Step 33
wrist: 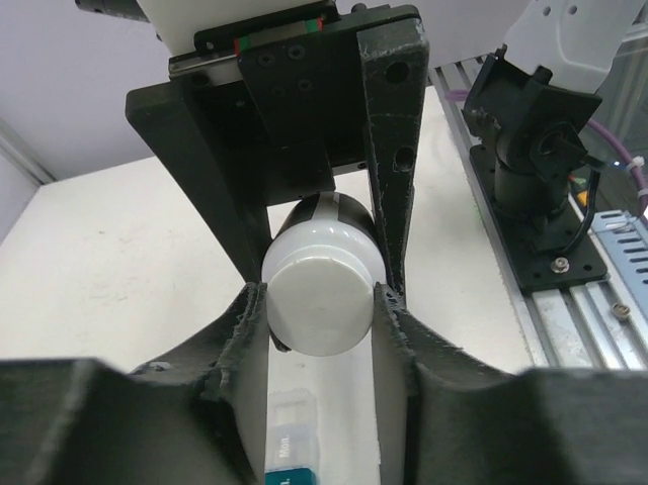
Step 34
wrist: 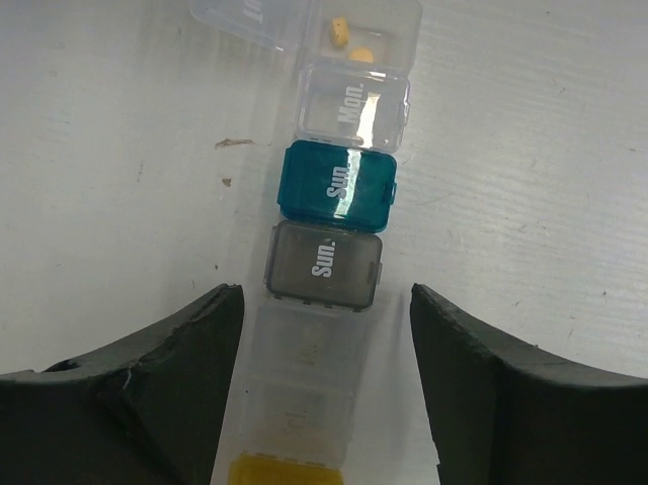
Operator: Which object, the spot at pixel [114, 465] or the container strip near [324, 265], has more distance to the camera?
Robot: The container strip near [324, 265].
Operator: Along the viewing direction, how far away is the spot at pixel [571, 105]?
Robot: About 161 millimetres.
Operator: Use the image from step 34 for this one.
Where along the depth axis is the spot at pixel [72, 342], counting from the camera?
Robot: About 165 millimetres.
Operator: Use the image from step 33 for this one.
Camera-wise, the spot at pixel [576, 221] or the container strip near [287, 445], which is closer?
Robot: The container strip near [287, 445].
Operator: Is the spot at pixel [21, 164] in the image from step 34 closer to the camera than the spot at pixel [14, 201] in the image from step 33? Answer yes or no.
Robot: Yes.
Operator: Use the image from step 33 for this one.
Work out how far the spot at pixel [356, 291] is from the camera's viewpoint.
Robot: About 134 millimetres.
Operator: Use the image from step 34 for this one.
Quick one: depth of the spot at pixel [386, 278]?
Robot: About 163 millimetres.
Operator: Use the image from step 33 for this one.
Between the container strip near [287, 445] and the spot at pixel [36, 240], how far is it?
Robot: About 530 millimetres.
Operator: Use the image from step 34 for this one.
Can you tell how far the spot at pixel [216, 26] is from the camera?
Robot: About 163 millimetres.
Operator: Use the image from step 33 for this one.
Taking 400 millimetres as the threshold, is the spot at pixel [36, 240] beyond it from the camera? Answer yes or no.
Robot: Yes.
